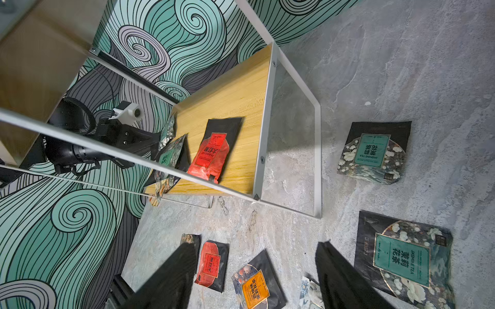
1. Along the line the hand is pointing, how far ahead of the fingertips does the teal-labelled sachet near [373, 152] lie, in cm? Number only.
16.3
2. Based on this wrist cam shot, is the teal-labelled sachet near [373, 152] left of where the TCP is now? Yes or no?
no
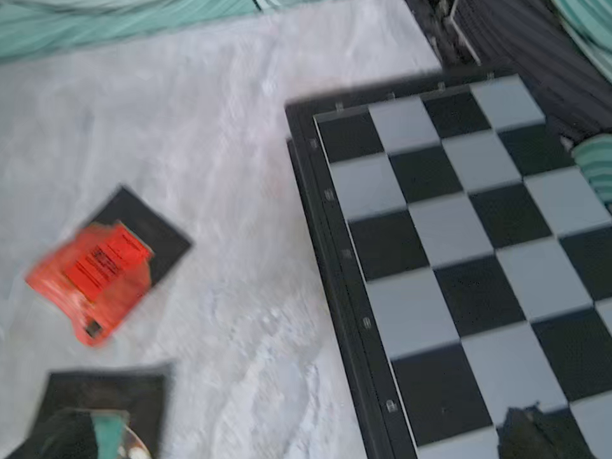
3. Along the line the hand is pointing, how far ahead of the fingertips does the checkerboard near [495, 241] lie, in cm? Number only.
16.4
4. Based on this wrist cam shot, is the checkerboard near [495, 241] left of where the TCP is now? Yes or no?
no
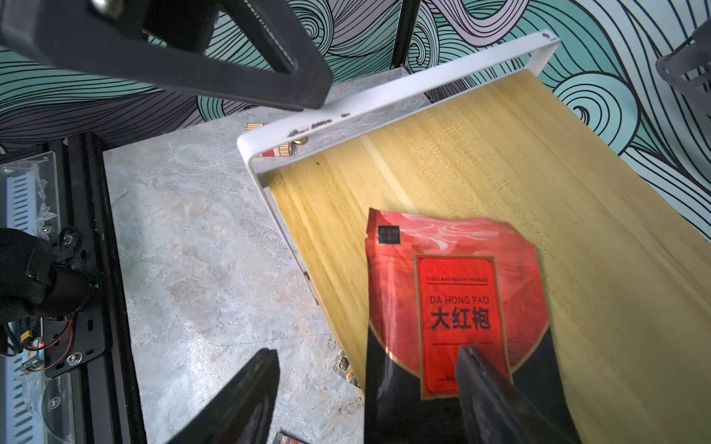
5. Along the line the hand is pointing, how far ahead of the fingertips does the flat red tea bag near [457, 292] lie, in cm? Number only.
1.2
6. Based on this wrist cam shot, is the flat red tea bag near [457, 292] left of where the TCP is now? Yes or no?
no
